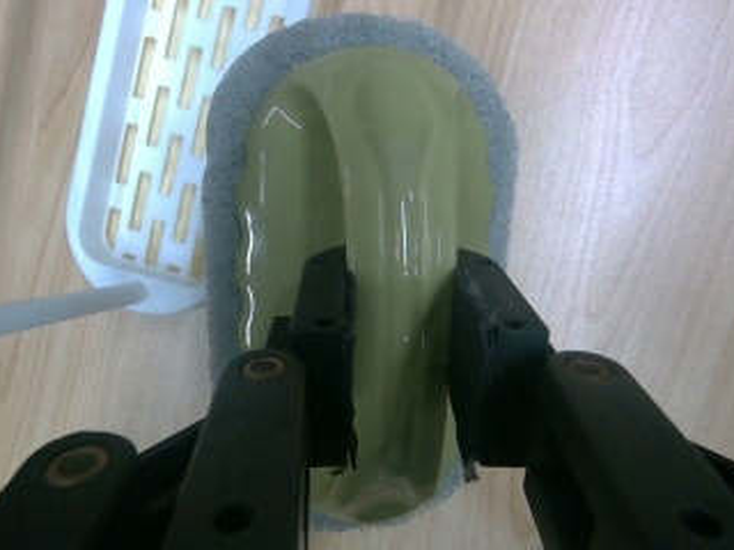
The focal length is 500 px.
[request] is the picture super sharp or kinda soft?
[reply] kinda soft and a bit grainy
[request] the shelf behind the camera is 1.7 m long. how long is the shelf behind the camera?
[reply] 1.7 m
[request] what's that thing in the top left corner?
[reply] it looks like a white plastic tray or rack with rows of slots in it.
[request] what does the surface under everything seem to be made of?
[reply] it looks like light wood or a wood-grain laminate.
[request] What's the camera depth reading for the scrubber at [370, 184]? No need to be exact. Say it as you would aloud.
[reply] nine centimetres
[request] Estimate, in the real 3D scene, the distance from the scrubber at [370, 184] to pixel [684, 106]. No need to be exact. Say it as you would aloud.
[reply] fourteen centimetres
[request] Pixel [411, 198] is it farther from camera than pixel [590, 273]? Reply YES or NO.
[reply] NO
[request] What's the camera depth reading for the white rack at [145, 138]? No need to be exact. Say it as you would aloud.
[reply] eighteen centimetres
